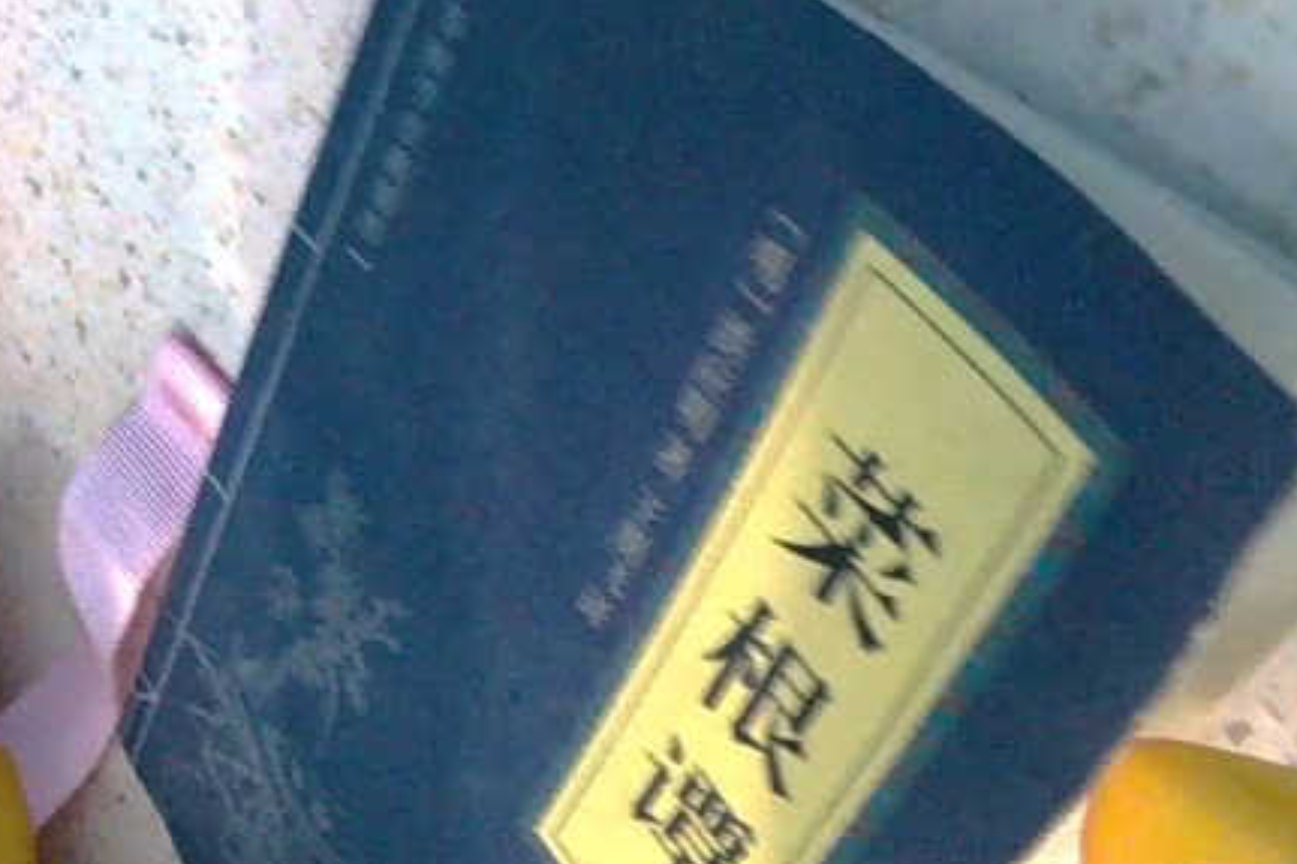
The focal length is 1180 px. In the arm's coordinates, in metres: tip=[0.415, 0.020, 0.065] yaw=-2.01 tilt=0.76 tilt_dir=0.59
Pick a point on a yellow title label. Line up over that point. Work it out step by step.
Yellow title label: pixel (820, 627)
Going straight down, the gripper lands at: (773, 678)
Gap right in the image ~ 0.006 m
Gap up in the image ~ 0.006 m
Image right, in the arm's axes = (cos(yaw), sin(yaw)) = (cos(-2.01), sin(-2.01)) = (-0.425, -0.905)
Image up, in the arm's axes = (-sin(yaw), cos(yaw)) = (0.905, -0.425)
Move = gap right * image right + gap up * image up = 0.006 * (-0.425, -0.905) + 0.006 * (0.905, -0.425) = (0.003, -0.008) m
New position = tip + move = (0.415, 0.020) + (0.003, -0.008) = (0.418, 0.012) m
Distance to move = sqrt(0.003**2 + (-0.008)**2) = 0.009 m
Lined up to begin with (within 0.02 m)? 0.009 < 0.02, so yes
